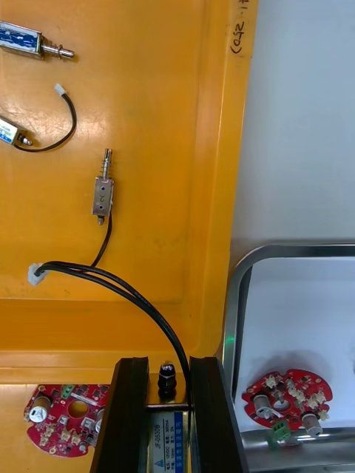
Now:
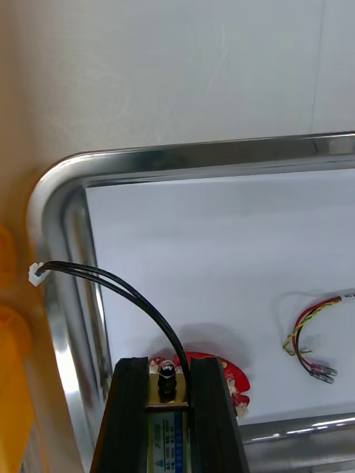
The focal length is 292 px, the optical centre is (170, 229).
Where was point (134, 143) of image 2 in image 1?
[285, 232]
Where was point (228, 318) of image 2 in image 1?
[321, 348]
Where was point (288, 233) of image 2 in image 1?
out of view
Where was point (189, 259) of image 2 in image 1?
[304, 306]
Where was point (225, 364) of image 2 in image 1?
[319, 380]
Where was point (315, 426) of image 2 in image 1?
out of view
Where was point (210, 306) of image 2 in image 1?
[311, 338]
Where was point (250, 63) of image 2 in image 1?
out of view
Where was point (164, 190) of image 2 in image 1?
[298, 262]
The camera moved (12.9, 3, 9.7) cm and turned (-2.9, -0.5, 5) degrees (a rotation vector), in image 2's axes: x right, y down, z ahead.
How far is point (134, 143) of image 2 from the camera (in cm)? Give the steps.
Same point in image 1: (285, 232)
Lens distortion: small
With the camera's turn undone = (285, 232) rotated by (2.9, 0.5, -5) degrees = (287, 207)
Disparity in x = 287 - 134 = 153 px
Pixels from centre = 287 - 170 = 117 px
Depth = (focal length * move right - pixels from centre * move ahead) / disparity = (292 * 12.9 - 117 * 9.7) / 153 = (3766.8 - 1134.9) / 153 = 2631.9 / 153 = 17.2 cm
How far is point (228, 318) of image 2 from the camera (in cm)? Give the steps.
Same point in image 1: (321, 348)
Lens distortion: small
With the camera's turn undone = (321, 348) rotated by (2.9, 0.5, -5) degrees = (331, 318)
Disparity in x = 331 - 228 = 103 px
Pixels from centre = 331 - 170 = 161 px
Depth = (focal length * move right - pixels from centre * move ahead) / disparity = (292 * 12.9 - 161 * 9.7) / 103 = (3766.8 - 1561.7) / 103 = 2205.1 / 103 = 21.4 cm
